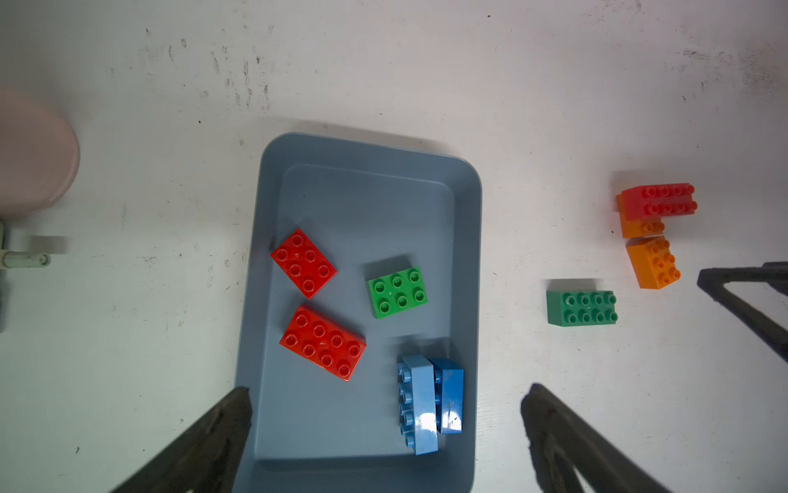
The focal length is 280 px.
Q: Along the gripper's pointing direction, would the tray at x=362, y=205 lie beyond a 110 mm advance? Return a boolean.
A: True
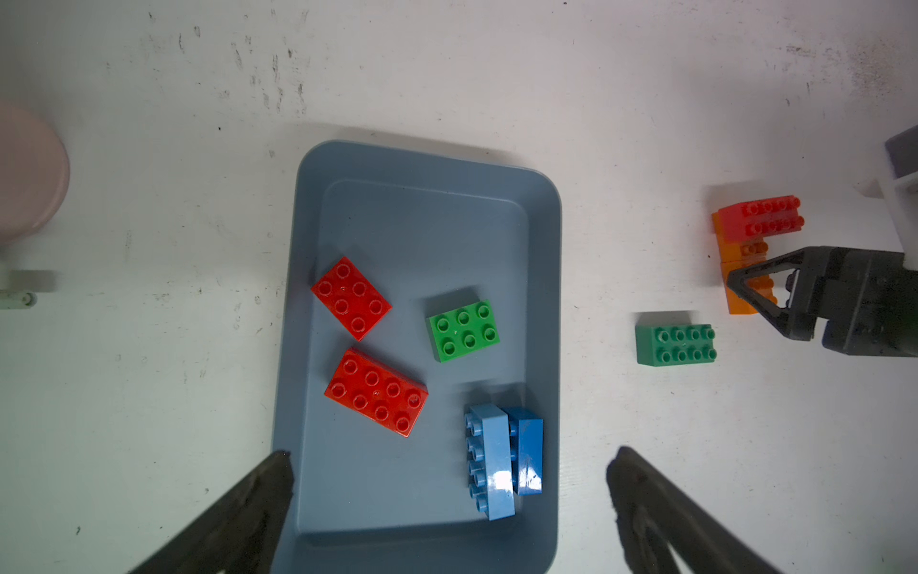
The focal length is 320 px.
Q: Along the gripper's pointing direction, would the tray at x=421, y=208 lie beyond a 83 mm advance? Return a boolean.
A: True
